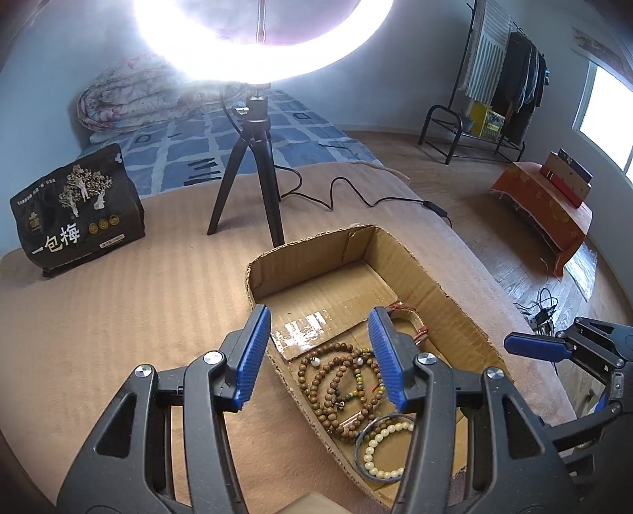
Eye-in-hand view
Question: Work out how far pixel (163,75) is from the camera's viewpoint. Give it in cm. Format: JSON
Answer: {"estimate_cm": 58.2}

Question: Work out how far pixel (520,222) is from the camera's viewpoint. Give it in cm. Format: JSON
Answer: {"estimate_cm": 115.5}

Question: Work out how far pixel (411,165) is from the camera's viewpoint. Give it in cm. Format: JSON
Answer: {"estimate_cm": 136.3}

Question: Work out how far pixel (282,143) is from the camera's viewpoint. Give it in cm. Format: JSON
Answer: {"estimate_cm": 59.5}

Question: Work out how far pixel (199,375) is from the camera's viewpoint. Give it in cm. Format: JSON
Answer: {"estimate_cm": 6.6}

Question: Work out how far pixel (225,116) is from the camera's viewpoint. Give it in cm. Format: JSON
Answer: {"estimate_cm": 75.8}

